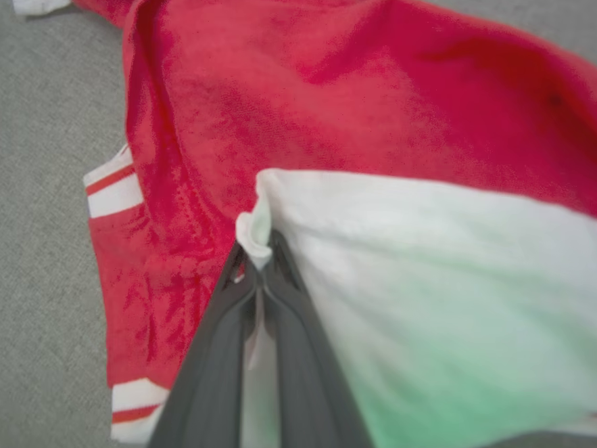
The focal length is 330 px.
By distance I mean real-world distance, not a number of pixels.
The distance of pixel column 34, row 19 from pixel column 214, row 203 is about 0.14 m.
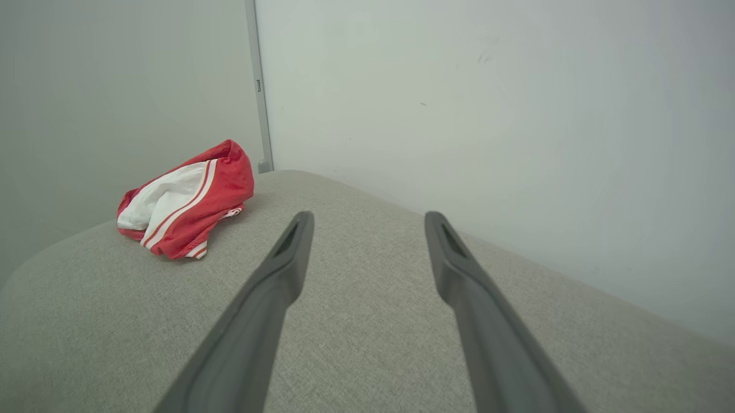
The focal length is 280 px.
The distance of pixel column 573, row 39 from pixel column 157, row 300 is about 0.63 m.
